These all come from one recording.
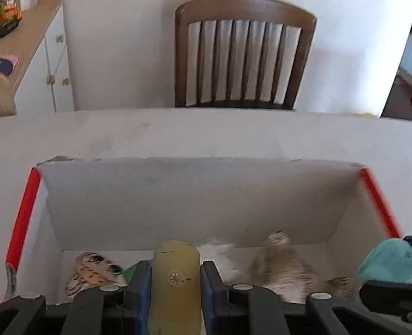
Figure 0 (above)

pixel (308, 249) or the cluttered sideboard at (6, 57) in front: pixel (308, 249)
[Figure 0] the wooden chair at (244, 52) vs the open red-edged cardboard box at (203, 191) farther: wooden chair
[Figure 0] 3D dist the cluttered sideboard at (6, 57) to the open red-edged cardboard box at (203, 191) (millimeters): 518
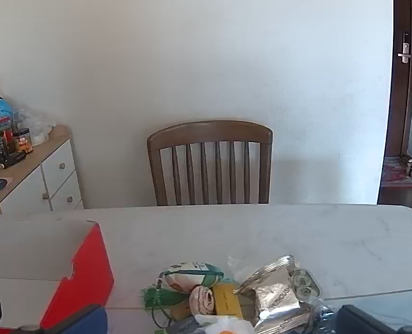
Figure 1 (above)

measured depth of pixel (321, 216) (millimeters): 670
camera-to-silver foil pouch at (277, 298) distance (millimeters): 412
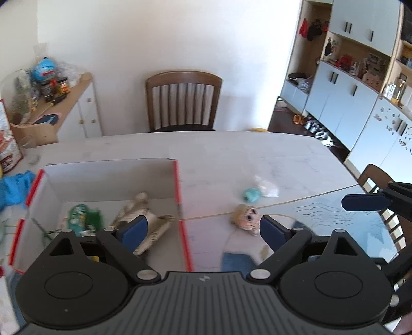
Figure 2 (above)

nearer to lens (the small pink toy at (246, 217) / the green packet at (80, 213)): green packet
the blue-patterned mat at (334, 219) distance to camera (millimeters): 406
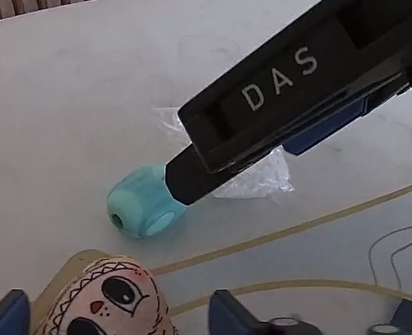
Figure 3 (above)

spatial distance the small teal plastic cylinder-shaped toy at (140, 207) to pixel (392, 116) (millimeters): 182
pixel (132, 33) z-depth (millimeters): 355
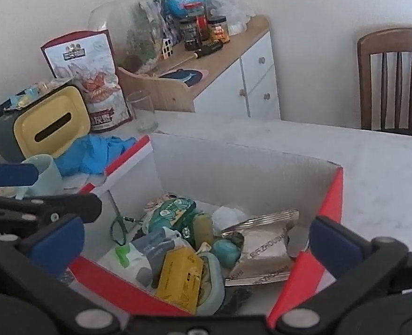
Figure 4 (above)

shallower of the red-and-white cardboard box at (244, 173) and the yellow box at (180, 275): yellow box
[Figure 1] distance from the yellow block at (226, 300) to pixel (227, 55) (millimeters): 1029
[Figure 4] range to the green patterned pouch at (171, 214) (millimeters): 419
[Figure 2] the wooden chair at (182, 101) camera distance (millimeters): 1136
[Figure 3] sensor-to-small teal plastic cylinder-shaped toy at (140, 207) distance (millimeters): 197
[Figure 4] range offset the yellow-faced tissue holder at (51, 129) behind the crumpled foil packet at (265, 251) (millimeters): 292
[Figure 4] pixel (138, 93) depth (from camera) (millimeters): 727
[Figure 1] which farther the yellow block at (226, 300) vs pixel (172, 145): pixel (172, 145)
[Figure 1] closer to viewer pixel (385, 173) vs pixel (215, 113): pixel (215, 113)
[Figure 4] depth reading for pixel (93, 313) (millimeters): 60
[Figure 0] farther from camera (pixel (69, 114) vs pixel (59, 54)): pixel (59, 54)
